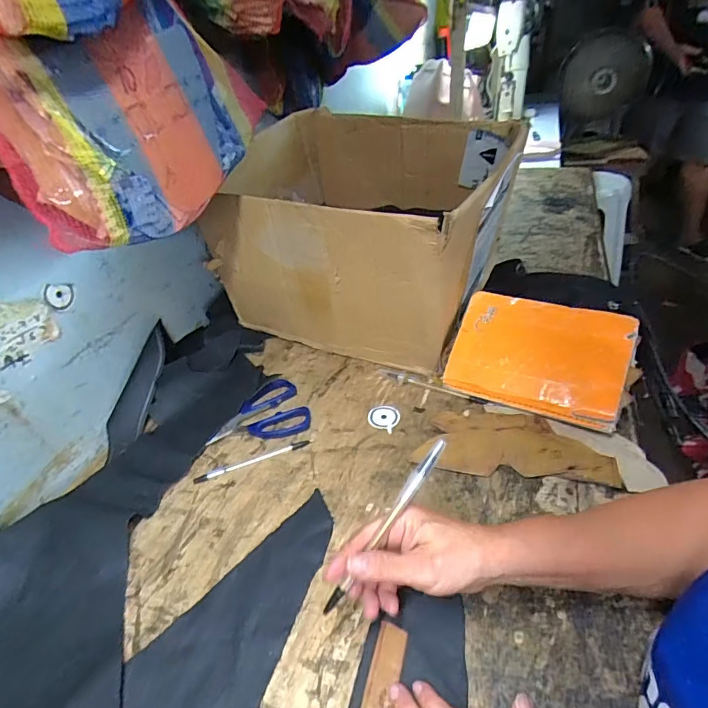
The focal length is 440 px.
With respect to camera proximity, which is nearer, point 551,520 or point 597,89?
point 551,520

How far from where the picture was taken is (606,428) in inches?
19.00

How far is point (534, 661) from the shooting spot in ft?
1.107

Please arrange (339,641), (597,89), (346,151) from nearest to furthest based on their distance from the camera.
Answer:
(339,641)
(346,151)
(597,89)

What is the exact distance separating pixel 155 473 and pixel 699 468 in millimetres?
1360

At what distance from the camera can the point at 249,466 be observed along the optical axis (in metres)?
0.517

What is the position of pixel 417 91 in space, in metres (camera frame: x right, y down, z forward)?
(0.198, -0.818, 1.376)

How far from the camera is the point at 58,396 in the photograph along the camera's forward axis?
1.685 feet

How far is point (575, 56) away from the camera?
1.657 meters

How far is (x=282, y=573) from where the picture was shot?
406 mm

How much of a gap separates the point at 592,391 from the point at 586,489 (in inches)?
4.27

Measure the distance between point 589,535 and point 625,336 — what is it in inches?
10.73

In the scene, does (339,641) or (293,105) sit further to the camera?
(293,105)

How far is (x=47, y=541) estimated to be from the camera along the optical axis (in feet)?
1.465

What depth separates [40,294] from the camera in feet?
1.572

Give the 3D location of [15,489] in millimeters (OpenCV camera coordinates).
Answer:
(-366, 146, 478)

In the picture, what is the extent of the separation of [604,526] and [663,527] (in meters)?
0.040

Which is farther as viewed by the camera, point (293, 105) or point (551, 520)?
point (293, 105)

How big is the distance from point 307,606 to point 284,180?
0.710 m

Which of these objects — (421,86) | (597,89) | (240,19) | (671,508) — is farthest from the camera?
(597,89)

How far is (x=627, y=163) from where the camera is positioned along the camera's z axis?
1.792 metres

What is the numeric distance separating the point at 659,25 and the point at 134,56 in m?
2.181

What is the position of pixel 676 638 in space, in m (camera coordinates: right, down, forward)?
(0.185, 0.164, 0.254)
